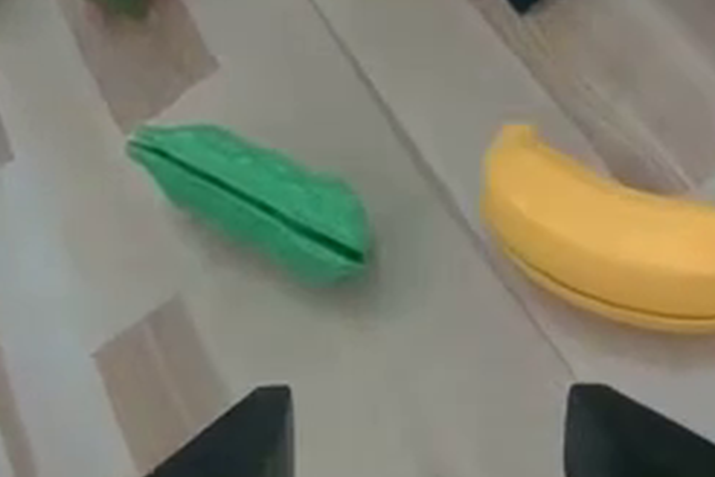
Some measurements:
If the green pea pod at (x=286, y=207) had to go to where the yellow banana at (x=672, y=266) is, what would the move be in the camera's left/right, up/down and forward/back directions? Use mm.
right 101 mm, down 17 mm, back 51 mm

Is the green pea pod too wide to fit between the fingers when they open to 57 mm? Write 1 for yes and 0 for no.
0

